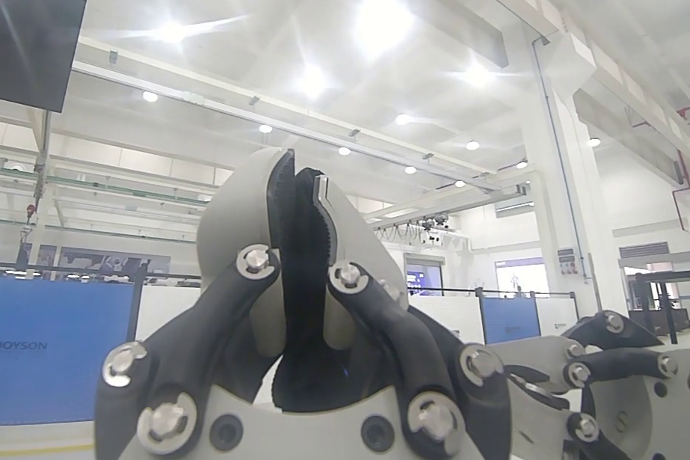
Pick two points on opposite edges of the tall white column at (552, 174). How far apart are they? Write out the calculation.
True span ~ 117.4 cm
Edge pixels: (529, 178), (595, 167)
Span in the image = sqrt((595 - 529)**2 + (178 - 167)**2) = 67 px
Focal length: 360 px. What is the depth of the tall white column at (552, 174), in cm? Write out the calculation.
Depth = focal length * true span / span in the image = 360 * 117.4 / 67 = 630.8 cm
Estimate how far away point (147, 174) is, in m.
7.039
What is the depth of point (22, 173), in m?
6.049
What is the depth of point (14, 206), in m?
6.287
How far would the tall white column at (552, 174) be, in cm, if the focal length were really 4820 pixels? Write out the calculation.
Depth = focal length * true span / span in the image = 4820 * 117.4 / 67 = 8445.8 cm
